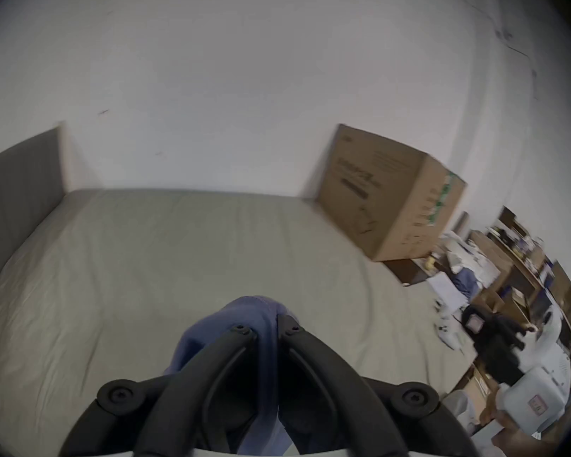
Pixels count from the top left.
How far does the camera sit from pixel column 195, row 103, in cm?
Approximately 74.9 centimetres.

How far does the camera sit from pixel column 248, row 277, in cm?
Approximately 55.9 centimetres.

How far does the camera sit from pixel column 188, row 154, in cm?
Approximately 87.0 centimetres.

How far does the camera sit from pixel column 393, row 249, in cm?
Approximately 81.8 centimetres.

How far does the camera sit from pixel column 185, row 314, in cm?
Approximately 39.7 centimetres.

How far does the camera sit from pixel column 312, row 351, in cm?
Approximately 7.2 centimetres.

